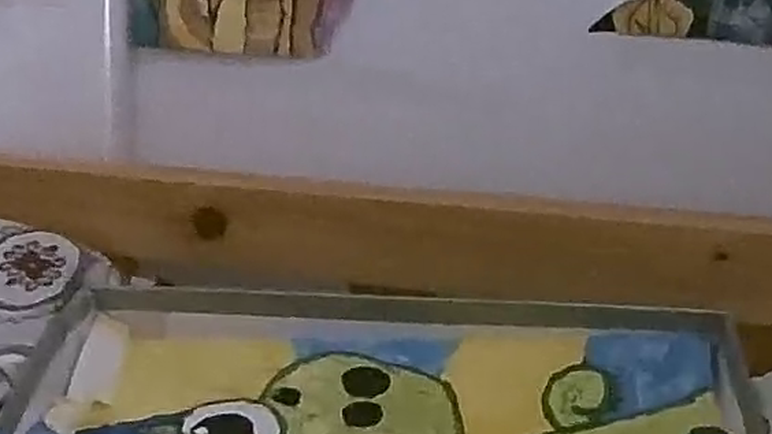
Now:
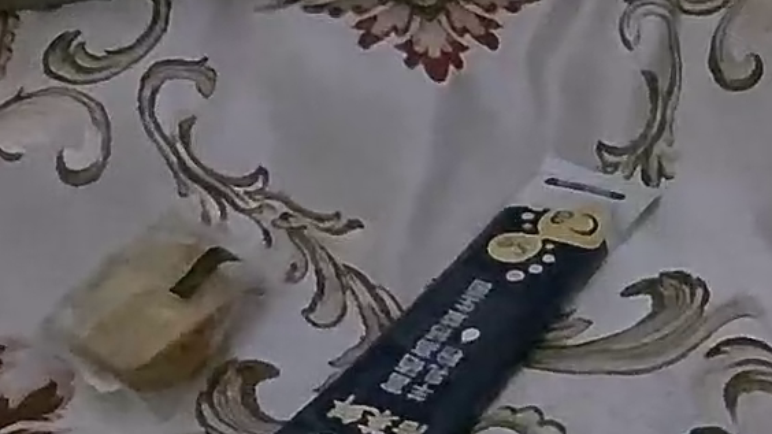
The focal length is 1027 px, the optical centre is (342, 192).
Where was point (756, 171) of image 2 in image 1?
out of view
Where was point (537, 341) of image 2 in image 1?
out of view
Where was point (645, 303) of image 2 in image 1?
out of view
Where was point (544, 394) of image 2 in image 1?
out of view
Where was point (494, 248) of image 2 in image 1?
out of view
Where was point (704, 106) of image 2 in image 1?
out of view
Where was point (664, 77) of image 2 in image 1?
out of view
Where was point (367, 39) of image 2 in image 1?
out of view
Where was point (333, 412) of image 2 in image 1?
out of view
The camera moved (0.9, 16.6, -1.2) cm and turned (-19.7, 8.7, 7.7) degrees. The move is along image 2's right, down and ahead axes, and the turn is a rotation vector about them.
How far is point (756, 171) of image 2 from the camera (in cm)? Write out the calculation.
Same point in image 1: out of view, so can't triangulate
Estimated depth ~ 31.3 cm
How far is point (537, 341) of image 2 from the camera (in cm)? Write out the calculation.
Same point in image 1: out of view, so can't triangulate
Estimated depth ~ 28.0 cm
